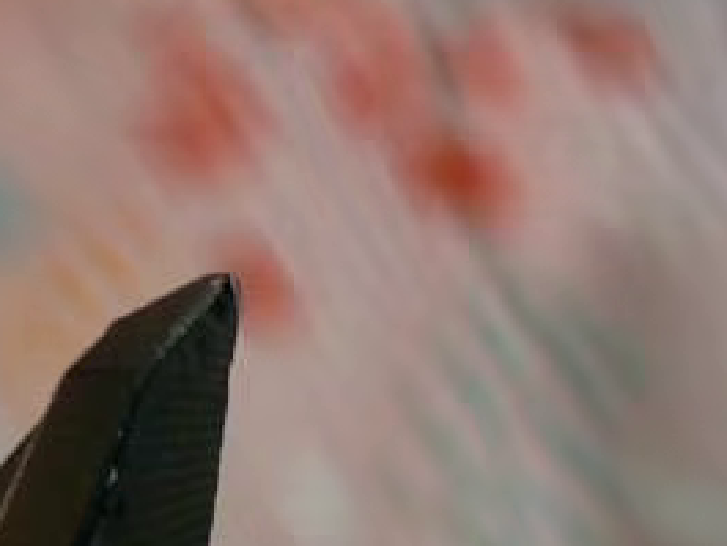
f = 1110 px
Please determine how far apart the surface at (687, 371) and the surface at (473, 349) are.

Straight line: 3.9 centimeters.

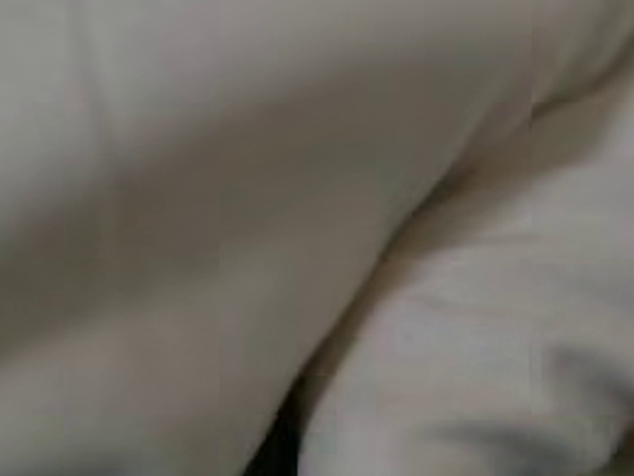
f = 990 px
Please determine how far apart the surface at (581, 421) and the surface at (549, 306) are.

Straight line: 0.9 centimeters.

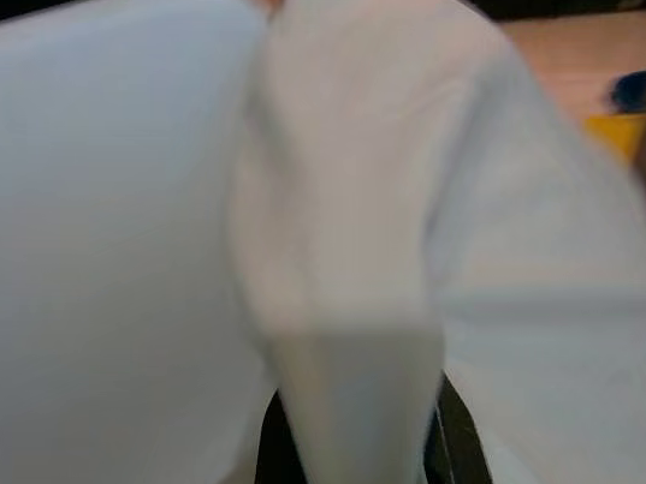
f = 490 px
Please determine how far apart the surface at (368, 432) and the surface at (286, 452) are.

Straight line: 1.3 centimeters.

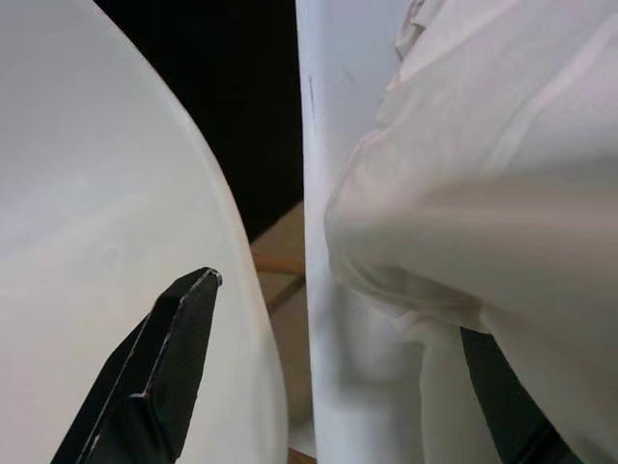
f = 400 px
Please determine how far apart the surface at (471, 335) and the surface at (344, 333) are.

Straight line: 13.7 centimeters.

